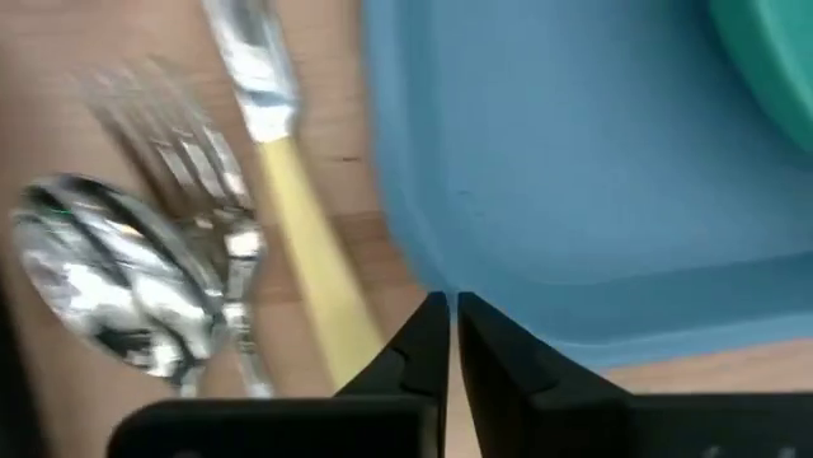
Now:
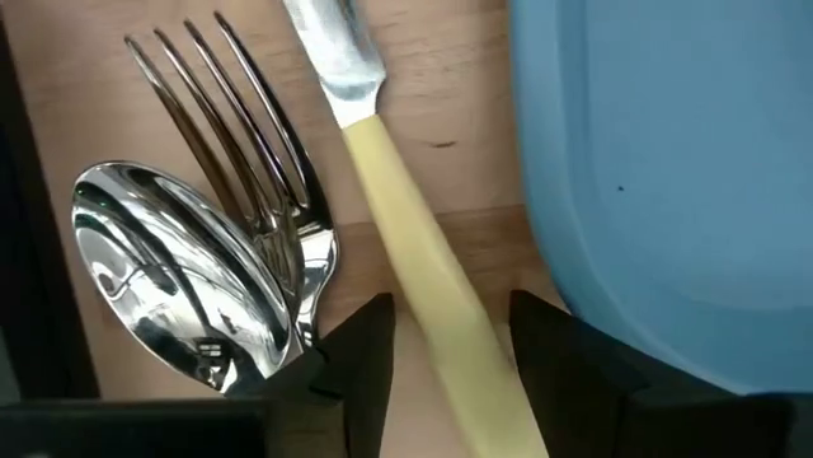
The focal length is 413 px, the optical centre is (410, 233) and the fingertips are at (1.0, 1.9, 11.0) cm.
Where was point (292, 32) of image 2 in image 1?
[222, 66]
